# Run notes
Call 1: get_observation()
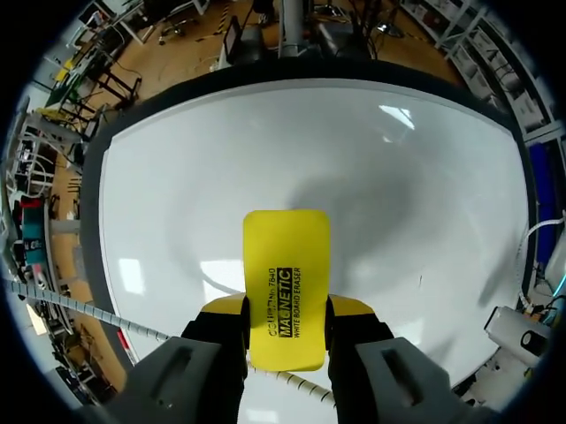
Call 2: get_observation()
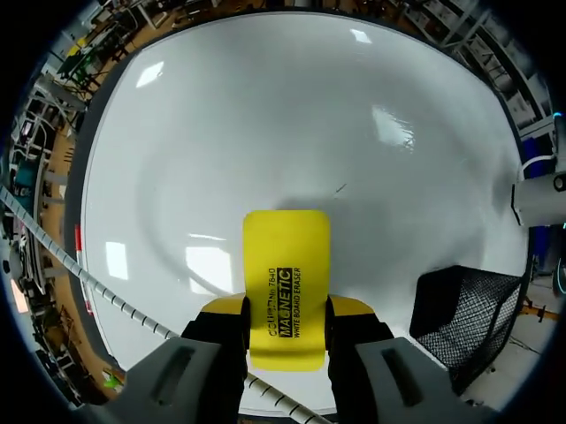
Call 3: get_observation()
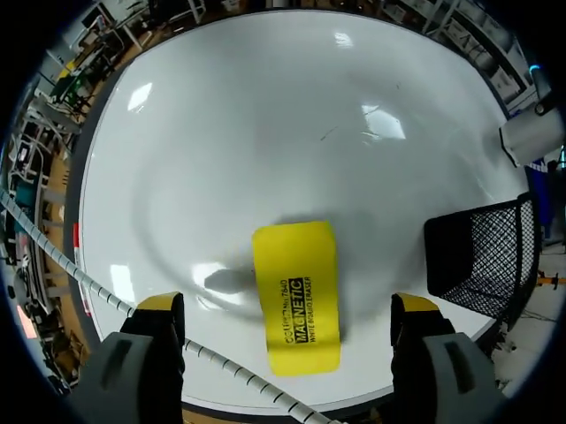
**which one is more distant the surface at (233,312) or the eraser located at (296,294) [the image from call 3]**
Of the surface at (233,312) and the eraser located at (296,294), the one with the larger depth is the surface at (233,312).

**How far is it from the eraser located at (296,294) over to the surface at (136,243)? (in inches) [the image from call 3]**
The vector from the eraser located at (296,294) to the surface at (136,243) has a length of 6.2 in.

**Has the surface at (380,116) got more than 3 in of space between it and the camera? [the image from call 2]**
Yep

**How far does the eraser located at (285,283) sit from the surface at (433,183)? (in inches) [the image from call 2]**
The eraser located at (285,283) lies at a distance from the surface at (433,183) of about 6.8 in.

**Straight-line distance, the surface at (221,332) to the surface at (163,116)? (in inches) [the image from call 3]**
The distance of the surface at (221,332) from the surface at (163,116) is about 8.9 in.

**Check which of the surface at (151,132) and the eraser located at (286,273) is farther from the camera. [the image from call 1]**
When the surface at (151,132) and the eraser located at (286,273) are compared by camera distance, the farther is the surface at (151,132).

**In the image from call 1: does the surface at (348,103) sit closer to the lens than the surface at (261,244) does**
Nope

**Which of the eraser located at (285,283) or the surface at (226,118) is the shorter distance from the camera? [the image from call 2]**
Weighing the eraser located at (285,283) against the surface at (226,118) for camera distance, the nearer is the eraser located at (285,283).

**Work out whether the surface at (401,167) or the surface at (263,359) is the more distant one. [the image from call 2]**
Comparing the surface at (263,359) and the surface at (401,167), the more distant object is the surface at (401,167).

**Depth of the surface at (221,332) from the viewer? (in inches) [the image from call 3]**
The camera is separated from the surface at (221,332) by 5.0 in.

